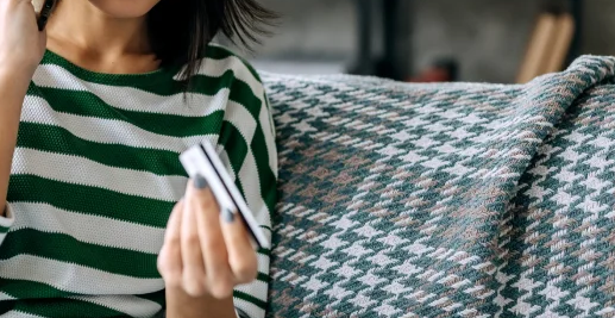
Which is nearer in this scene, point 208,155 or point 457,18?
point 208,155

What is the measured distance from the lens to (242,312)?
1.14 m

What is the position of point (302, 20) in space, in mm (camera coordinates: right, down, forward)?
(-18, -507, 3520)

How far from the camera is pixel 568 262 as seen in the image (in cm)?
110

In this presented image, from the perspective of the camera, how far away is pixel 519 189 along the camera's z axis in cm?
115

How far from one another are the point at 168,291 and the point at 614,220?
0.50m

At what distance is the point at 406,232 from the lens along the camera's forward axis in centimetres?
117

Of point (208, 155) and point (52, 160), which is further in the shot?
point (52, 160)

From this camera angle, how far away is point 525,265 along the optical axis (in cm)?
111

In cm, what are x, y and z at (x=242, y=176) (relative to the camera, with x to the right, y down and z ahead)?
(-8, 2, 118)

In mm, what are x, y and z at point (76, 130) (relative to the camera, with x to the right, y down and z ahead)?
(-268, -33, 1097)

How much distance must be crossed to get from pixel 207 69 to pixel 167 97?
82 millimetres

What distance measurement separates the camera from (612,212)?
1100 millimetres

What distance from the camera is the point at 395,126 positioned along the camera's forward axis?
1.26m

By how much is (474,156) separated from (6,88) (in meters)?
0.56

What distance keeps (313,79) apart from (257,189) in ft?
0.81

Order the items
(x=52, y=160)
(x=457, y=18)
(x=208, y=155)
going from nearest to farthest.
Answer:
1. (x=208, y=155)
2. (x=52, y=160)
3. (x=457, y=18)

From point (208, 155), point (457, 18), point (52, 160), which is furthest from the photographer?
point (457, 18)

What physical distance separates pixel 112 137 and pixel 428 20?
247cm

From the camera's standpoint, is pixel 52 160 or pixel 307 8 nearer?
pixel 52 160

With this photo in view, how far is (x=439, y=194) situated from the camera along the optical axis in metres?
1.18

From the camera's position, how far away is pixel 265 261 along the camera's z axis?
120 centimetres

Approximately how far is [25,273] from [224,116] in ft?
1.06
